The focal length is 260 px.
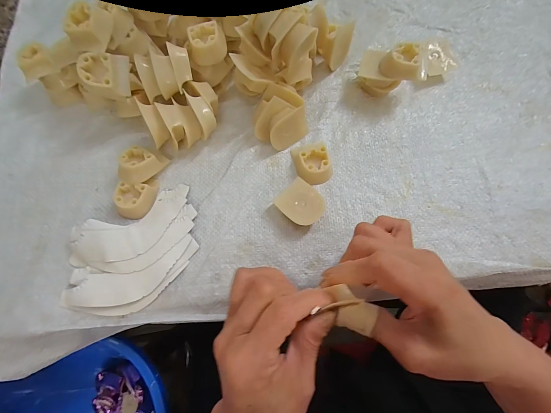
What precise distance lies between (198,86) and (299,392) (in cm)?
28.2

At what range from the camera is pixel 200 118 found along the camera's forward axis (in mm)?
263

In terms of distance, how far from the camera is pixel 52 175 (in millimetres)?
287

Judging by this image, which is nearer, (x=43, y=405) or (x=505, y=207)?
(x=505, y=207)

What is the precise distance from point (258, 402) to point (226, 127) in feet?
0.856

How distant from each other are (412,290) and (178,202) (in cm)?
22.5

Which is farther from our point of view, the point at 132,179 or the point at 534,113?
the point at 534,113

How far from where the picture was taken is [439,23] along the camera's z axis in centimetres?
34.2

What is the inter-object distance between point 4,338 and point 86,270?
0.283ft

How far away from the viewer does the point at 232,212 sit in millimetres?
273

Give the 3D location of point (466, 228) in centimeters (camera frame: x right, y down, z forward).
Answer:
(19.1, 2.2, 26.4)

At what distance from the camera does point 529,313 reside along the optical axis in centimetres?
87.5

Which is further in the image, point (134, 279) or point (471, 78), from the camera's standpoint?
point (471, 78)

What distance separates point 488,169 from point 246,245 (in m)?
0.269

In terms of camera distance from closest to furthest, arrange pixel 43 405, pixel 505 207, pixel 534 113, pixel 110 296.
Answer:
pixel 110 296
pixel 505 207
pixel 534 113
pixel 43 405

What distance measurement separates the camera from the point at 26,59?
0.936ft

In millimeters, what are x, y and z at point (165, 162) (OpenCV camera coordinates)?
(-119, -47, 285)

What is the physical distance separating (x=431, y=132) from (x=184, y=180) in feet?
0.921

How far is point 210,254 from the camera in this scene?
0.852 feet

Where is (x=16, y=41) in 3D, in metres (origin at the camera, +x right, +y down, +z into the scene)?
(-0.330, -0.210, 0.336)

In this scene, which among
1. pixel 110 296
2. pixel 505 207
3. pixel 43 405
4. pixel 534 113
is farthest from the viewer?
pixel 43 405

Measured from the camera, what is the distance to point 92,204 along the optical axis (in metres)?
0.279

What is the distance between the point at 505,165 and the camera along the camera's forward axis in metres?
0.282
